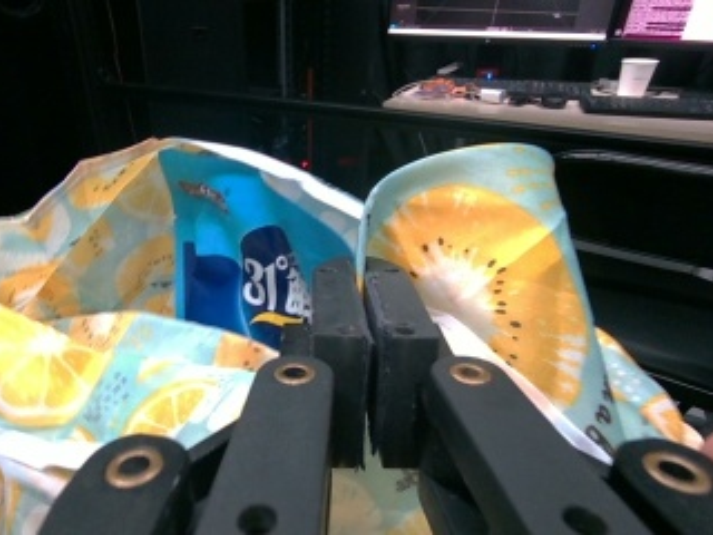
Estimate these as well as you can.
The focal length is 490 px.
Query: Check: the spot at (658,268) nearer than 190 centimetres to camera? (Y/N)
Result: Y.
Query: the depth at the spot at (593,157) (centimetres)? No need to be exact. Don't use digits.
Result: Seventy-five centimetres.
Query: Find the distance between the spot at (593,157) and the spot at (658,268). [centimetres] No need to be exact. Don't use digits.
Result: Fifty-four centimetres.
